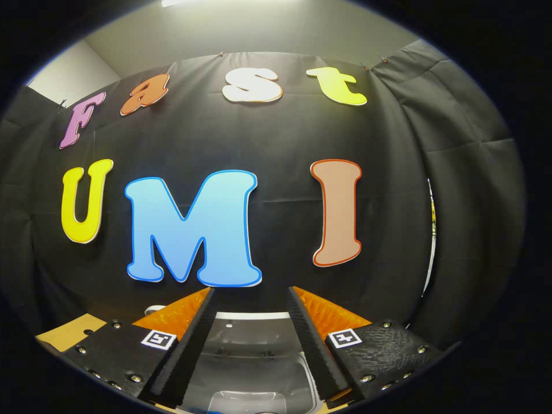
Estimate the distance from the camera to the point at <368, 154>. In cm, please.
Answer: 46.8 centimeters.
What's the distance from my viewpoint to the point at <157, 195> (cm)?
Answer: 35.9 centimeters.
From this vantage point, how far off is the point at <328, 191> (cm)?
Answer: 41.9 centimeters.
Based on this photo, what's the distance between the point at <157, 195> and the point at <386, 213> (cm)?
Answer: 58.6 centimeters.
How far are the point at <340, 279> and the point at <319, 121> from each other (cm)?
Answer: 46.4 centimeters.
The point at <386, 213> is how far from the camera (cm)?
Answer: 47.4 centimeters.
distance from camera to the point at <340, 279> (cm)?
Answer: 44.1 centimeters.
